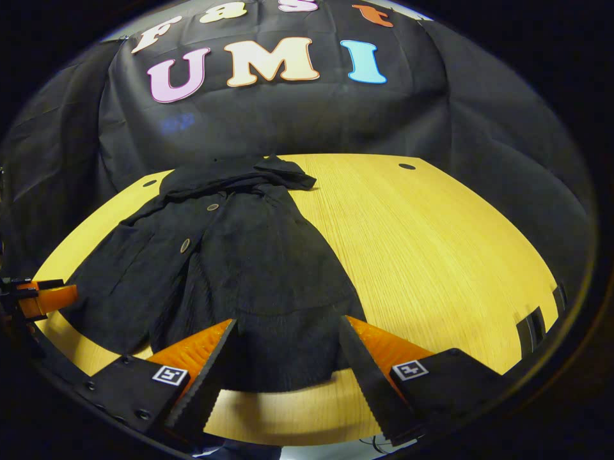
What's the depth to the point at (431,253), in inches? 9.2 inches
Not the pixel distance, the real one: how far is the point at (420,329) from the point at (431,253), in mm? 121 millimeters
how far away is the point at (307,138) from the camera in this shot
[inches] 30.0 inches
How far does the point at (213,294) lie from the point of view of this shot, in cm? 18.5 centimeters
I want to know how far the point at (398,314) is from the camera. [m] 0.166 meters
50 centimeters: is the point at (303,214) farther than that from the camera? no
